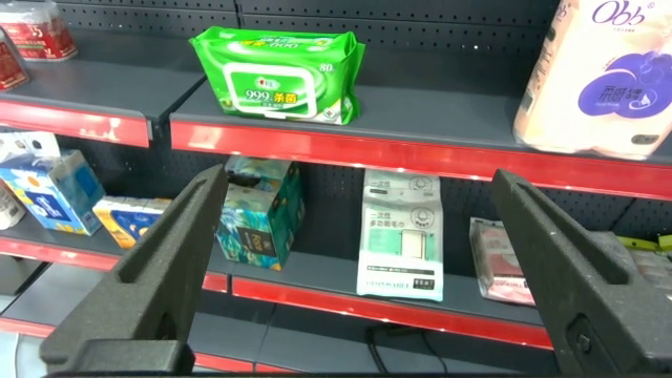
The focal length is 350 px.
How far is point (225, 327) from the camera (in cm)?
94.7
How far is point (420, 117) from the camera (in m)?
0.462
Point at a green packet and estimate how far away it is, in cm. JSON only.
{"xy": [280, 74], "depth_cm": 39.3}
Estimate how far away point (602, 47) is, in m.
0.330
